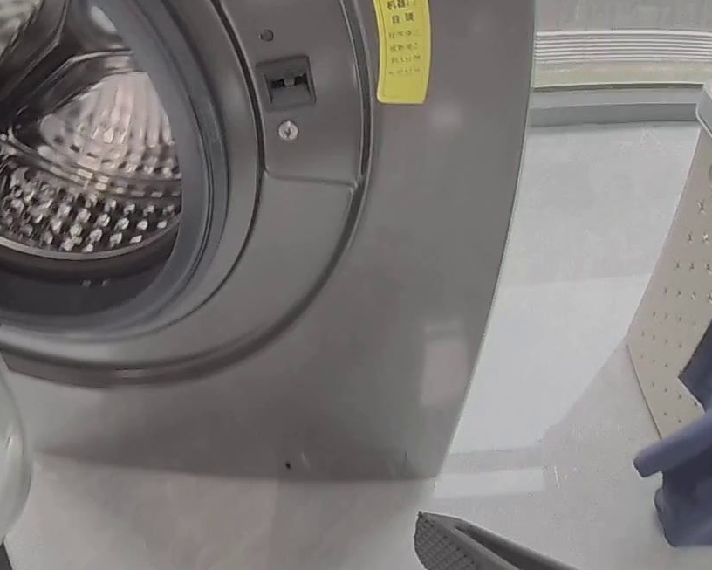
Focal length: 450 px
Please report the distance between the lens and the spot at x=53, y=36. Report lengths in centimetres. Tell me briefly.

The z-distance from the camera to the spot at x=53, y=36 is 37.6 centimetres.

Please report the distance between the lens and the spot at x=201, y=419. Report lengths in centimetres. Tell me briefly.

The z-distance from the camera to the spot at x=201, y=419 is 38.4 centimetres.

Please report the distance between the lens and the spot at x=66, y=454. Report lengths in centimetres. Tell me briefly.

The z-distance from the camera to the spot at x=66, y=454 is 50.1 centimetres.

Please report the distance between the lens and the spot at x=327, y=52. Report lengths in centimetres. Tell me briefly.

The z-distance from the camera to the spot at x=327, y=52 is 16.5 centimetres.

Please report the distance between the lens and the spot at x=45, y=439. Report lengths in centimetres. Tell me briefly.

The z-distance from the camera to the spot at x=45, y=439 is 46.3 centimetres.

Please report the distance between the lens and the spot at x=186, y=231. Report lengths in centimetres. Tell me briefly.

The z-distance from the camera to the spot at x=186, y=231 is 22.9 centimetres.

